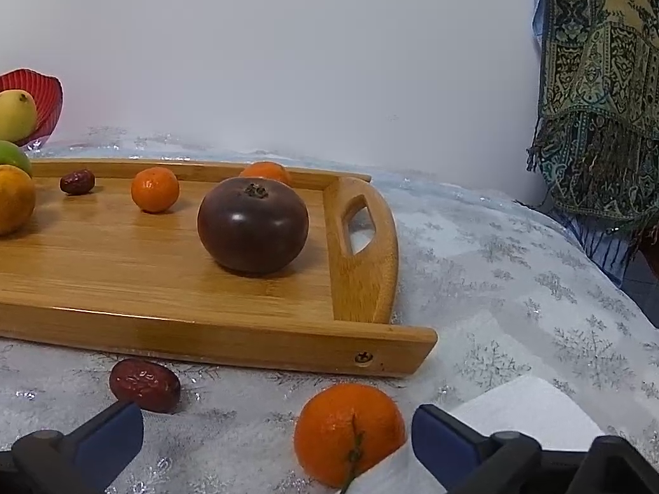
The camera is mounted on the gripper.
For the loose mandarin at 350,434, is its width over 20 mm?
Yes.
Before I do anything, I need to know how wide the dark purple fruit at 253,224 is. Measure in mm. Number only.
62
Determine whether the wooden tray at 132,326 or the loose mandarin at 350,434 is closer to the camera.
loose mandarin
